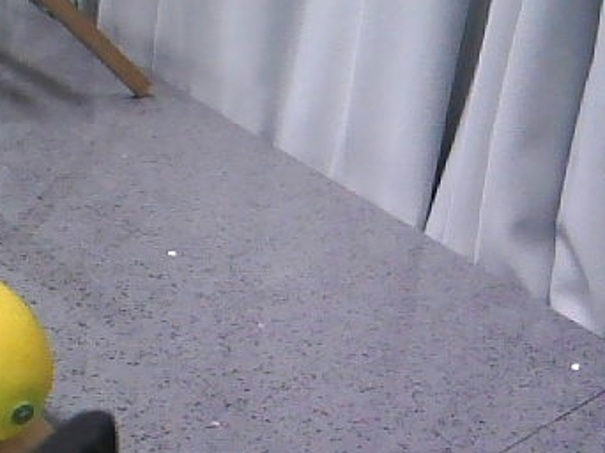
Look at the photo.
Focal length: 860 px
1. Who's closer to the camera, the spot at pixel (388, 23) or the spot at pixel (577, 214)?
the spot at pixel (577, 214)
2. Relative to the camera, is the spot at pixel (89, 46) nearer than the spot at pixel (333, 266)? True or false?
false
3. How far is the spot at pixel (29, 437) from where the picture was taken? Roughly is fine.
38 cm
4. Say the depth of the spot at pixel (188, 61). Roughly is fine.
86 cm
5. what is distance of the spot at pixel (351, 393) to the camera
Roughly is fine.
47 cm
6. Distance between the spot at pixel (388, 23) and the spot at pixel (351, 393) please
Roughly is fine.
31 cm
